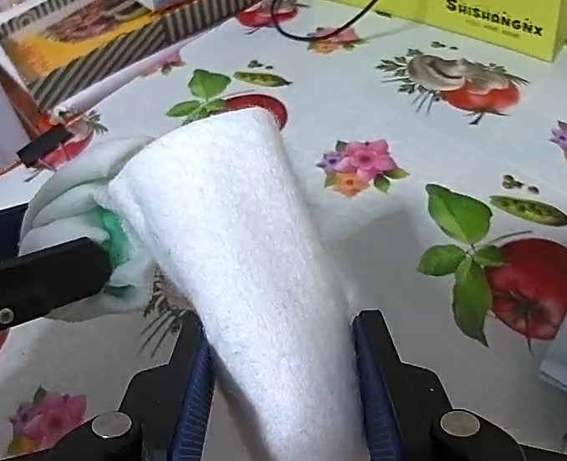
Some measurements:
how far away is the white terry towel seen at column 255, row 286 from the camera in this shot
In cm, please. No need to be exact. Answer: 11 cm.
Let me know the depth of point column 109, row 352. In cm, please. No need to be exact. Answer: 27 cm.
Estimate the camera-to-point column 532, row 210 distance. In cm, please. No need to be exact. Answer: 29 cm.
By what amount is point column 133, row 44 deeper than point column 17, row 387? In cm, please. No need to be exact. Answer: 21 cm.
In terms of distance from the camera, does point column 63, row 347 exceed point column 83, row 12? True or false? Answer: False.
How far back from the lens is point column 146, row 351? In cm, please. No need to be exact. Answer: 27 cm.
